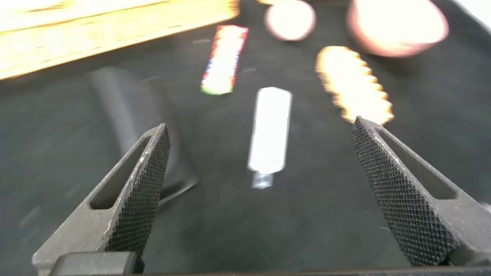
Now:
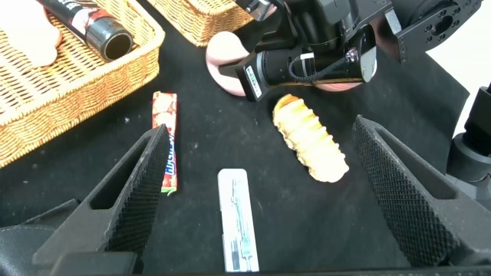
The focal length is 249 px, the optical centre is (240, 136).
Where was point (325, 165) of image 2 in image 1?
[361, 108]
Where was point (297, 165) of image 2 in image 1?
[330, 106]
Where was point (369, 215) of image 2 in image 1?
hidden
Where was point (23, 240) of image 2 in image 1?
[118, 81]
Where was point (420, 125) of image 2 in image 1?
[485, 112]
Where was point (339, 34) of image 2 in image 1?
out of view
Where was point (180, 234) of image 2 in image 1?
[220, 124]
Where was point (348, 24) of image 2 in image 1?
out of view
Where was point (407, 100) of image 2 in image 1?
[475, 87]
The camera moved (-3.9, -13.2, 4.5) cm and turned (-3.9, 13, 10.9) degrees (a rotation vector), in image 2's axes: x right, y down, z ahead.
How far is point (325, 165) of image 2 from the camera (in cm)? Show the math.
In image 1: (361, 108)
Lens distortion: small
Without the rotation = (361, 108) rotated by (3.9, -13, -10.9) degrees = (290, 78)
Shift in y = 78 − 165 = -87 px
Pixels from centre = 78 − 136 = -58 px
Depth = (focal length × move down − pixels from centre × move ahead) / shift = (249 × (-13.2) − (-58) × 4.5) / (-87) = (-3286.8 − (-261)) / (-87) = -3025.8 / (-87) = 34.8 cm
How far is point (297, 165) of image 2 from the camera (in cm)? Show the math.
In image 1: (330, 106)
Lens distortion: small
Without the rotation = (330, 106) rotated by (3.9, -13, -10.9) degrees = (263, 80)
Shift in y = 80 − 165 = -85 px
Pixels from centre = 80 − 136 = -56 px
Depth = (focal length × move down − pixels from centre × move ahead) / shift = (249 × (-13.2) − (-56) × 4.5) / (-85) = (-3286.8 − (-252)) / (-85) = -3034.8 / (-85) = 35.7 cm
